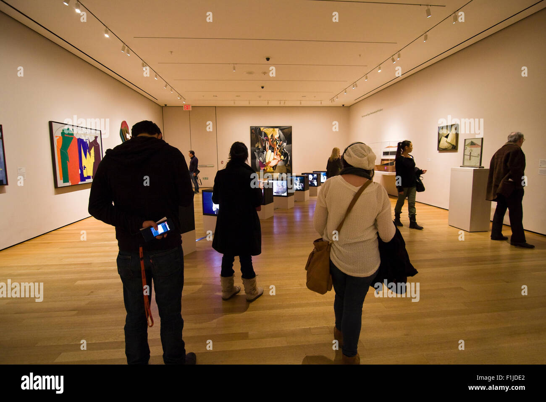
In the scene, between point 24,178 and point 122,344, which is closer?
point 122,344

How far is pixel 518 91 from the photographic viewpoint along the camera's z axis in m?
5.68

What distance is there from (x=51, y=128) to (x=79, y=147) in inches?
40.5

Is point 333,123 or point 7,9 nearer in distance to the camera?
point 7,9

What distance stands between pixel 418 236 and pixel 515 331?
3.08 meters

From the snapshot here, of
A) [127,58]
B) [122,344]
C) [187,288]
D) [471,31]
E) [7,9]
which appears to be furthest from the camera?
[127,58]

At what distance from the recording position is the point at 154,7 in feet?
16.2

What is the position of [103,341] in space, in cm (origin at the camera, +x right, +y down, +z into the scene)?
(-143, 119, 240)

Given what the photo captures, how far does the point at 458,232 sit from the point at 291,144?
10449 mm

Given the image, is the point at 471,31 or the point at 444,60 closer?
the point at 471,31

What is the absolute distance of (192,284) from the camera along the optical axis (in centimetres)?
346

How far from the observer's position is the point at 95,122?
315 inches

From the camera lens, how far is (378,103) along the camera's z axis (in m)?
11.9

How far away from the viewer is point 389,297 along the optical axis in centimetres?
313

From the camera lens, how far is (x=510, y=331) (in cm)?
244

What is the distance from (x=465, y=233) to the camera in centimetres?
561

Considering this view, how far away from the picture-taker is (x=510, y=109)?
5.86m

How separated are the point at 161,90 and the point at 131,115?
149 cm

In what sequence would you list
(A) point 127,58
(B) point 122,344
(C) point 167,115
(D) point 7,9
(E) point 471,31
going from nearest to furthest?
(B) point 122,344
(D) point 7,9
(E) point 471,31
(A) point 127,58
(C) point 167,115

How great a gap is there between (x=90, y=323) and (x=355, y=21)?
642 centimetres

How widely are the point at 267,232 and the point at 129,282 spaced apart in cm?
424

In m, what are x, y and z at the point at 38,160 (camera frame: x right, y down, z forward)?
(-4.87, -0.85, 5.89)
